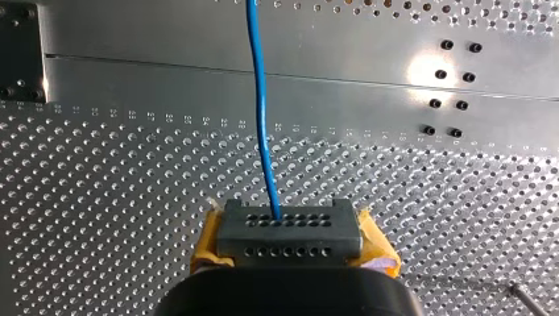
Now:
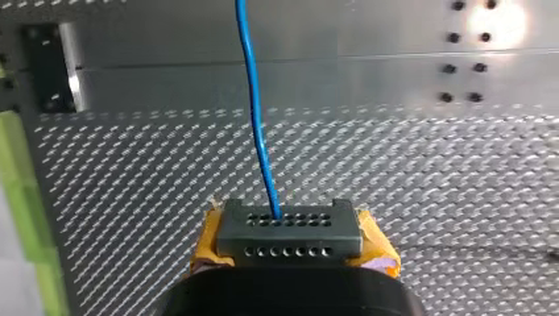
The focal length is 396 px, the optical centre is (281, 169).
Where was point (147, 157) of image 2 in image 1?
[119, 159]
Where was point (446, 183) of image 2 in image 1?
[421, 213]
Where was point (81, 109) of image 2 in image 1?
[48, 100]
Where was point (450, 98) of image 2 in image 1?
[432, 131]
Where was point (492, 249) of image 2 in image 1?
[458, 281]
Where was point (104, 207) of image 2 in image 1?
[62, 209]
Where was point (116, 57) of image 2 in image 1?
[101, 50]
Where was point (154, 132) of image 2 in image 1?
[131, 133]
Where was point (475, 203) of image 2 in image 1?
[446, 234]
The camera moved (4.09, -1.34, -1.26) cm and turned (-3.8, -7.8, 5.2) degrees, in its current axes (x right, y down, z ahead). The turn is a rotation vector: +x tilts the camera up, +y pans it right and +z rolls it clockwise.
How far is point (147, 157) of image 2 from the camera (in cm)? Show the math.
Match in image 1: (119, 159)
Lens distortion: small
With the camera's turn undone = (119, 159) rotated by (3.8, 7.8, -5.2) degrees = (177, 145)
Shift in x = 177 - 147 = 30 px
Pixels from centre = 177 - 281 = -104 px
Depth = (focal length × move right - pixels from centre × move ahead) / shift = (396 × 4.09 - (-104) × (-1.26)) / 30 = (1619.64 - 131.04) / 30 = 1488.6 / 30 = 49.6 cm
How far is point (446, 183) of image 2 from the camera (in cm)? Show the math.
Match in image 1: (421, 213)
Lens distortion: small
With the camera's turn undone = (421, 213) rotated by (3.8, 7.8, -5.2) degrees = (487, 172)
Shift in x = 487 - 446 = 41 px
Pixels from centre = 487 - 281 = 206 px
Depth = (focal length × move right - pixels from centre × move ahead) / shift = (396 × 4.09 - 206 × (-1.26)) / 41 = (1619.64 - (-259.56)) / 41 = 1879.2 / 41 = 45.8 cm
